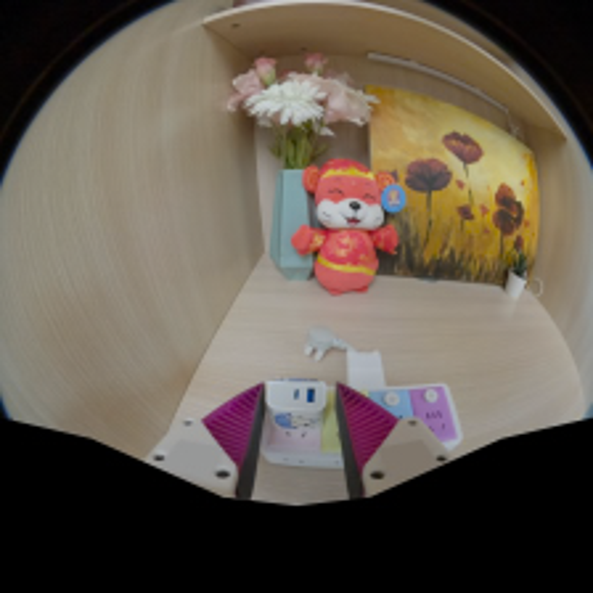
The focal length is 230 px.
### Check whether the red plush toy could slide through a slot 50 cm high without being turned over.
Yep.

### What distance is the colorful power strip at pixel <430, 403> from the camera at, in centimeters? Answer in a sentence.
The colorful power strip at pixel <430, 403> sits about 18 cm away.

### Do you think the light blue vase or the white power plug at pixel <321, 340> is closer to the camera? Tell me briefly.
Going with the white power plug.

